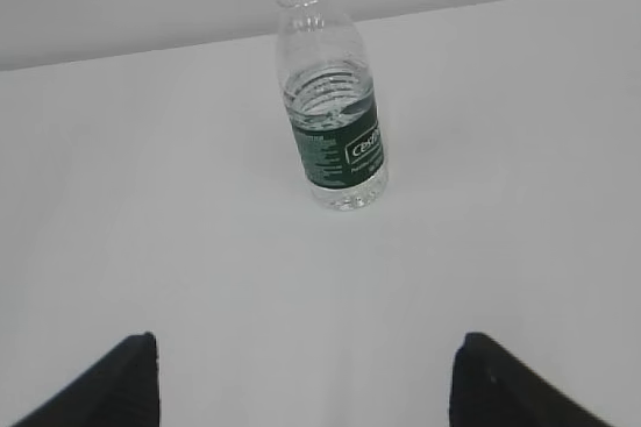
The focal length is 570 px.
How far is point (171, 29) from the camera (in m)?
0.64
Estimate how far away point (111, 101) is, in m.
0.57
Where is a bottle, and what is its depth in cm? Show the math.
Pixel: (326, 85)
Opposite edges: (284, 99), (371, 78)
Apparent size = √((371 − 284)² + (99 − 78)²) = 89 px
Real size ≈ 5.6 cm
Distance from the camera = focal length × real size / apparent size = 570 × 5.6 / 89 = 35.9 cm
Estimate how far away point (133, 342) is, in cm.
11.0
